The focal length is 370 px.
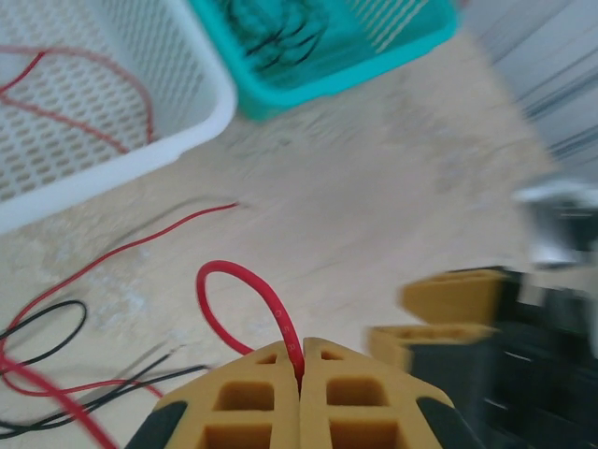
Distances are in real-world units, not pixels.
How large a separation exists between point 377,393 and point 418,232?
377mm

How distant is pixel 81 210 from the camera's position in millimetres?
317

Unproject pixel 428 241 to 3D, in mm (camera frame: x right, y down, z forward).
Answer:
(156, 23, 425)

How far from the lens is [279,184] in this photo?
383 millimetres

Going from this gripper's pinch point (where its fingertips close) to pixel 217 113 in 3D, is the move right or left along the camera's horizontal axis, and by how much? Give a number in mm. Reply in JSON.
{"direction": "left", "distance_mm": 58}

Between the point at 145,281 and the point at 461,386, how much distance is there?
26.2 centimetres

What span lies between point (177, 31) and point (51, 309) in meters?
0.241

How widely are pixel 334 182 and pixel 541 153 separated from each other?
1.135 feet

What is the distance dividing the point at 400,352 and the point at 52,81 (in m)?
0.367

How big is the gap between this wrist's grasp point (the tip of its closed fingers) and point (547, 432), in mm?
123

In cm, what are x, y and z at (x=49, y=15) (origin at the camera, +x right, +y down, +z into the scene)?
(-23.5, -19.7, 34.4)

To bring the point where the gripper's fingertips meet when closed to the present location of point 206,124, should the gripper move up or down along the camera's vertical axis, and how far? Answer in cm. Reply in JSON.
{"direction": "up", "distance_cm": 10.4}

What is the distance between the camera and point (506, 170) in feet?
1.630

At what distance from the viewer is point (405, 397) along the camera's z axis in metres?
0.063

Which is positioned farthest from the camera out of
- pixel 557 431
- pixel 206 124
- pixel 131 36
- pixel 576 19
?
pixel 576 19

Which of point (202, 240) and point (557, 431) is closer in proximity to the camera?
point (557, 431)

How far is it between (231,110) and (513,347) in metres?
0.227

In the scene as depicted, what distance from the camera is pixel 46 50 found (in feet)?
1.097

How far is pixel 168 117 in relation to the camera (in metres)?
0.343

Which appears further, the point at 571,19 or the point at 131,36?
the point at 571,19

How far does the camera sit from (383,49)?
1.464 ft

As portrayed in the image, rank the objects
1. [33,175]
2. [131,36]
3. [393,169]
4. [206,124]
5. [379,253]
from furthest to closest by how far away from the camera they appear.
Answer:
1. [393,169]
2. [379,253]
3. [131,36]
4. [33,175]
5. [206,124]

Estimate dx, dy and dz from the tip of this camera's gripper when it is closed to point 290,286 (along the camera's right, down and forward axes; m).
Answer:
(-0.006, 0.029, 0.266)

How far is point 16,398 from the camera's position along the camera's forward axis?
270 mm

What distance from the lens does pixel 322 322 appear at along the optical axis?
0.361m

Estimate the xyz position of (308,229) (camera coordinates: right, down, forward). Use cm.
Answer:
(1.4, 0.8, 38.1)

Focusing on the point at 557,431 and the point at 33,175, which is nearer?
the point at 557,431
